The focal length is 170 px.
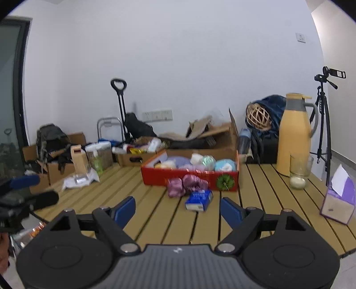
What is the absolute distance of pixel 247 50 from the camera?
986 millimetres

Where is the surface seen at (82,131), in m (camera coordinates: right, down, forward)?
(-1.033, -0.306, 1.539)

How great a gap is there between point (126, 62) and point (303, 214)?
1.552 m

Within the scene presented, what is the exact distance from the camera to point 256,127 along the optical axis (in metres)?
1.018

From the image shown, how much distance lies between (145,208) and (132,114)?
2.968 feet

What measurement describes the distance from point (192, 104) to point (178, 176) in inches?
33.86

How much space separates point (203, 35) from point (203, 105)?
599mm

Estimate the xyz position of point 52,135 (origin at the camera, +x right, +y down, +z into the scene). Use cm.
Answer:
(-132.9, -26.8, 135.8)

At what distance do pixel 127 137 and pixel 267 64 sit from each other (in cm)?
121.2

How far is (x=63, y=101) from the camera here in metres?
1.473

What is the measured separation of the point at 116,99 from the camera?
4.434 feet

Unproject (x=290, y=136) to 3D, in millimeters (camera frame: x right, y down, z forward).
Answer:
(403, -89, 493)

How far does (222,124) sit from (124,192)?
0.867 metres

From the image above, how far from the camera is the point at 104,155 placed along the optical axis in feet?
2.581

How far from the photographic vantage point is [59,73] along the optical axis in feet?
4.514

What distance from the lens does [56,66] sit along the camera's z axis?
135.2cm

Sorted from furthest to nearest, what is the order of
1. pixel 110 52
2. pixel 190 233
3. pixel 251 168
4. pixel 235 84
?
pixel 110 52 > pixel 235 84 > pixel 251 168 > pixel 190 233

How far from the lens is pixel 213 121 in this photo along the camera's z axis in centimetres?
116.4

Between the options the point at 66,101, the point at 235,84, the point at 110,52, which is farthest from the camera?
the point at 66,101

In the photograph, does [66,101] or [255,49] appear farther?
[66,101]

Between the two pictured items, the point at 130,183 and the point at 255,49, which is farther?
the point at 255,49

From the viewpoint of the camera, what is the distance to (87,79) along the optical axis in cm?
133.7

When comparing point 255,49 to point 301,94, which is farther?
point 255,49
